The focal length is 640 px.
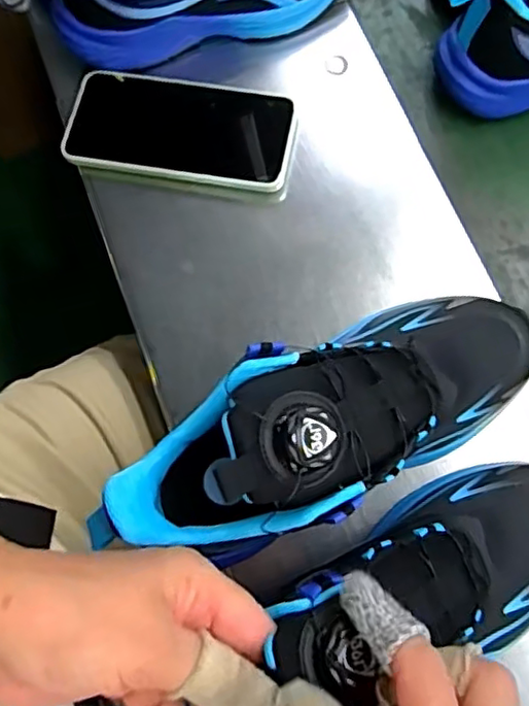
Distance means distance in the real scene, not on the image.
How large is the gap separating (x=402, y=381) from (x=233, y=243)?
18.2cm

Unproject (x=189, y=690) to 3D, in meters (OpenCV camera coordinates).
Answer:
(-0.026, 0.126, 0.251)

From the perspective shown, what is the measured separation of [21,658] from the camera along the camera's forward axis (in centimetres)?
23.1

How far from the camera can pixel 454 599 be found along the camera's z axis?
302 millimetres

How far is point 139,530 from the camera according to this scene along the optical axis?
0.29 m

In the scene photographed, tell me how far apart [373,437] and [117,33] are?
34.1cm

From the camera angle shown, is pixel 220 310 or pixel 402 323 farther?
pixel 220 310

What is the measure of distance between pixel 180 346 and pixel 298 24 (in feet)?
0.87

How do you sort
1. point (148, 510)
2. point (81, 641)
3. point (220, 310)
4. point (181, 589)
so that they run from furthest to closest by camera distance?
point (220, 310)
point (148, 510)
point (181, 589)
point (81, 641)

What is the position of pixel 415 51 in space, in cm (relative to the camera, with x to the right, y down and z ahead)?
(12.4, -24.5, 49.6)

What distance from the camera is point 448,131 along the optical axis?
47.8 cm

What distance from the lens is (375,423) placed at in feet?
1.04

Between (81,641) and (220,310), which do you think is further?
(220,310)

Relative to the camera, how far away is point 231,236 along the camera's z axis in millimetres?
456

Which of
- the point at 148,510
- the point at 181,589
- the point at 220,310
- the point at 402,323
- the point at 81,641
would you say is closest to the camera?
the point at 81,641

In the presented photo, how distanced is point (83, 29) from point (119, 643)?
400mm

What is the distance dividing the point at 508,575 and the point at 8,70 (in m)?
1.06

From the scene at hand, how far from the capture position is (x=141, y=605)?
0.25m

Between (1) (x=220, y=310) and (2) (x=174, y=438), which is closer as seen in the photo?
(2) (x=174, y=438)

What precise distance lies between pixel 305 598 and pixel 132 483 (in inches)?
3.72

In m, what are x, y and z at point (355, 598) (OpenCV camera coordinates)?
(0.039, 0.100, 0.262)

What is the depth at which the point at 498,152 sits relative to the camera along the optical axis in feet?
1.55

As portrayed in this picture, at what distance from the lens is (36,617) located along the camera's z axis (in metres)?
0.23
